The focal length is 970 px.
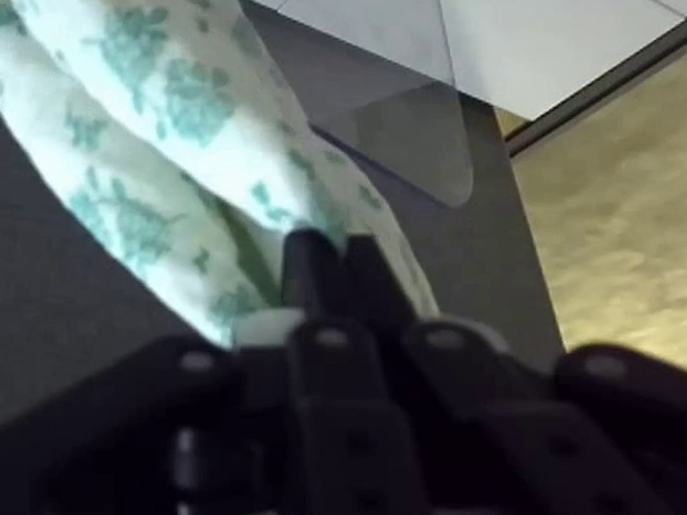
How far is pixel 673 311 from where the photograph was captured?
130.93 inches

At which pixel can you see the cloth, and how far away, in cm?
[158, 66], 17.5 cm

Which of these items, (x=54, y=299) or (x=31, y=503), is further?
(x=54, y=299)

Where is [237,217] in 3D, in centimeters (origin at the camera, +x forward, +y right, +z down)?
(17.9, -2.0, -0.7)

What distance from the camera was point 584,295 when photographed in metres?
3.142

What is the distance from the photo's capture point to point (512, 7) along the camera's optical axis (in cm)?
88.6

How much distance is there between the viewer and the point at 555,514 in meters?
0.095

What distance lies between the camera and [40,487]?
9.4cm

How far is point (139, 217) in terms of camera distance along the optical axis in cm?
17.9

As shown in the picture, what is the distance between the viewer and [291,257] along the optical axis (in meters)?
0.161

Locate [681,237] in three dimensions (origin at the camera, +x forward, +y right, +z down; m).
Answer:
(2.901, 0.908, -0.063)

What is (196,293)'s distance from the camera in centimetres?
17.7

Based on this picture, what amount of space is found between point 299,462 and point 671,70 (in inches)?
89.79

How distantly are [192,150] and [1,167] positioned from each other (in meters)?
0.454

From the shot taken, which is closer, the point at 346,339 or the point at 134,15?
the point at 346,339

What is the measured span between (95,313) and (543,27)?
1.729ft

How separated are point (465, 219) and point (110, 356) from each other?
40.3 cm

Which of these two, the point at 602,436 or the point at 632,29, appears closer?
the point at 602,436
